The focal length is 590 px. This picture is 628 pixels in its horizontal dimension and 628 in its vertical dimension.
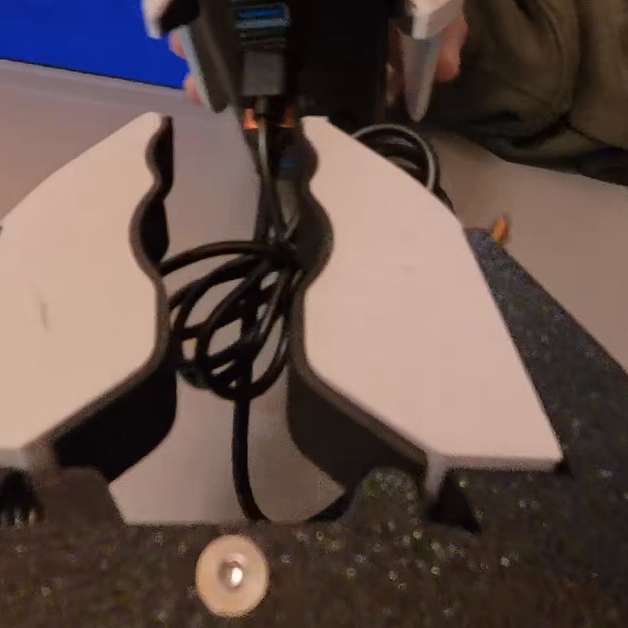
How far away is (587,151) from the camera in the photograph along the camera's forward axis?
0.933ft

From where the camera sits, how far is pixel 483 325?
0.082 meters

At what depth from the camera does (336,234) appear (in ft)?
0.304

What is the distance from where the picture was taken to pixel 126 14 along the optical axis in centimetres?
24.8

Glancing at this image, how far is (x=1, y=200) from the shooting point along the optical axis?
0.259m

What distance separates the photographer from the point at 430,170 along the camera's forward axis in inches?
5.73

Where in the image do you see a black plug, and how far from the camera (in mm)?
(262, 74), 149 mm

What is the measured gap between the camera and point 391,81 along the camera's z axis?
0.229 m
